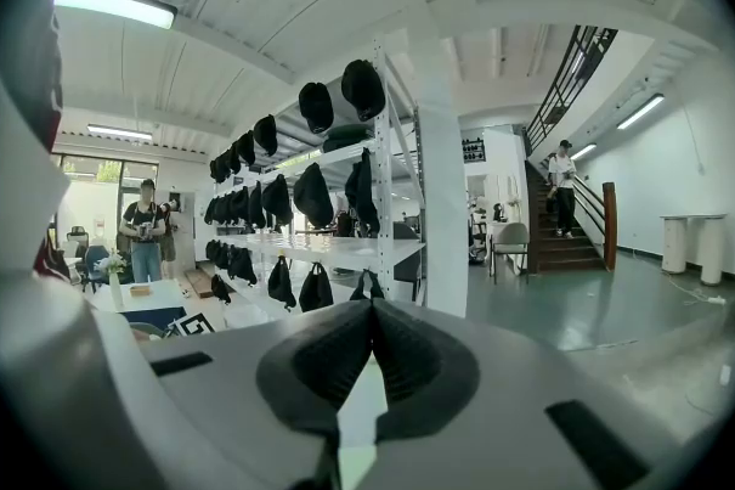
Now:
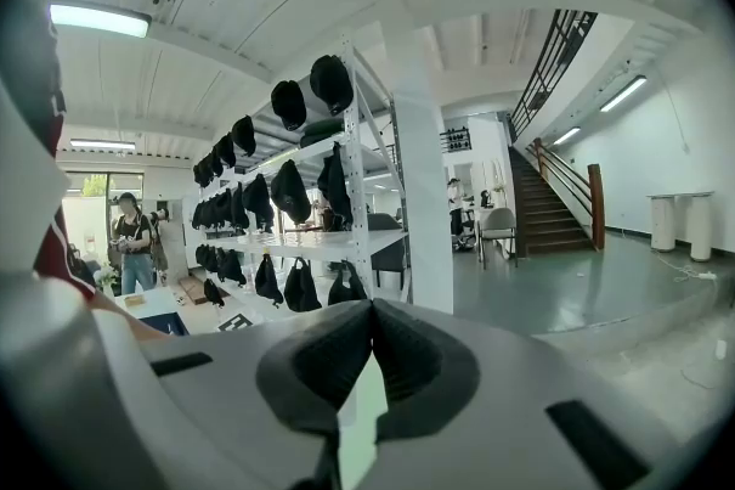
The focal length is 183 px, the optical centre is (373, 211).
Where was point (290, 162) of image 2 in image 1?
[315, 165]
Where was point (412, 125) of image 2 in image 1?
[435, 135]
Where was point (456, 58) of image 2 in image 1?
[474, 69]
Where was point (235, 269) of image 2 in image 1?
[246, 268]
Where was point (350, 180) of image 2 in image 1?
[377, 188]
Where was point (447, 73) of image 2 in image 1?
[465, 84]
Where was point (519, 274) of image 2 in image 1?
[529, 290]
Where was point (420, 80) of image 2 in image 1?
[446, 91]
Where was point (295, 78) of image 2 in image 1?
[323, 80]
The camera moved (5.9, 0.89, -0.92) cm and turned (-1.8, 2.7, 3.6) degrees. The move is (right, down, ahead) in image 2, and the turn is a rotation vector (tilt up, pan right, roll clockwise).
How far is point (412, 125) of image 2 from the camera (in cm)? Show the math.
In image 1: (435, 135)
Lens distortion: small
With the camera's turn undone = (435, 135) rotated by (1.8, -2.7, -3.6) degrees = (421, 126)
Shift in x = 421 - 412 = 9 px, too small to triangulate
Depth by eye ≈ 93.7 cm
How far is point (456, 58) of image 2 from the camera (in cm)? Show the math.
In image 1: (474, 69)
Lens distortion: too large to triangulate
Depth by eye ≈ 409.9 cm
